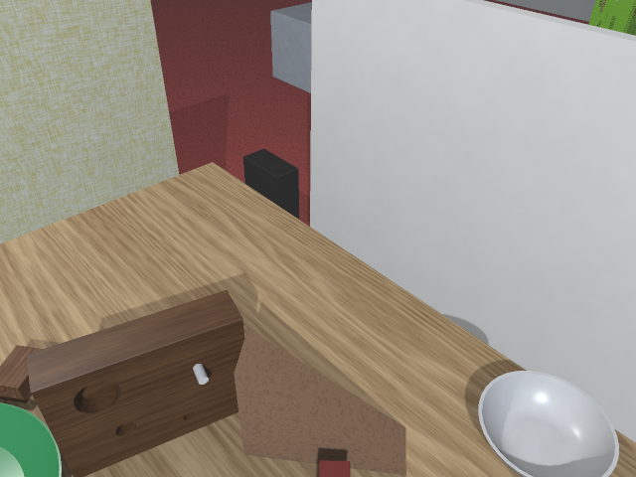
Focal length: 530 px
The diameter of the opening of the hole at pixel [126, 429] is 1.6 cm.
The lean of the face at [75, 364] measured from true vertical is 90°.
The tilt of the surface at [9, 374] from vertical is 90°.
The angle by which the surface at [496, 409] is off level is 46°.
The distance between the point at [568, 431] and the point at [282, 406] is 25.4 cm.
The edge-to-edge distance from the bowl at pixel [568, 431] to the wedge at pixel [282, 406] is 6.4 cm.
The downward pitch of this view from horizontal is 38°.
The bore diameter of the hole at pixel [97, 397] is 3.3 cm.
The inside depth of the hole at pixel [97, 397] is 1.5 cm.
